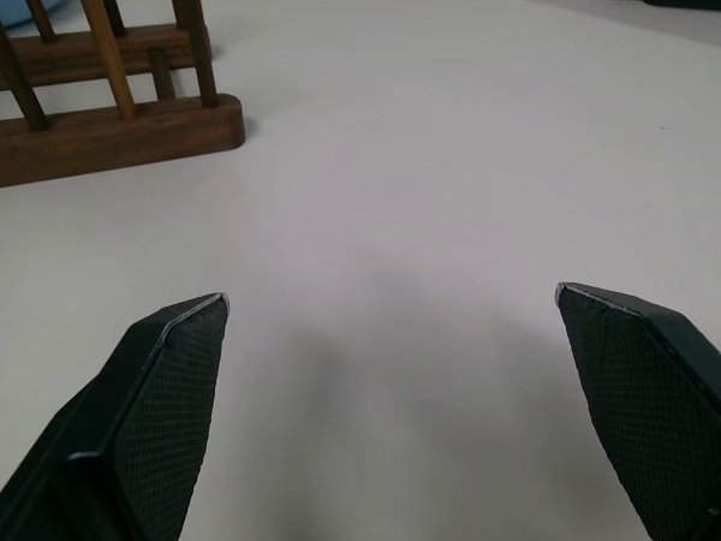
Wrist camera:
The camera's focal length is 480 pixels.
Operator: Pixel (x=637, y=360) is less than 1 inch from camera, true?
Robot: no
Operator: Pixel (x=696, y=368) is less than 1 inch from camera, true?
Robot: no
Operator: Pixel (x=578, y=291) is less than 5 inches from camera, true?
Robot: yes
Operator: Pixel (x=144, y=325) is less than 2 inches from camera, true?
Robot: no
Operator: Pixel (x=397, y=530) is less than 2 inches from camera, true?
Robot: no
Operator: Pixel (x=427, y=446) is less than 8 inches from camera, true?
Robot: yes
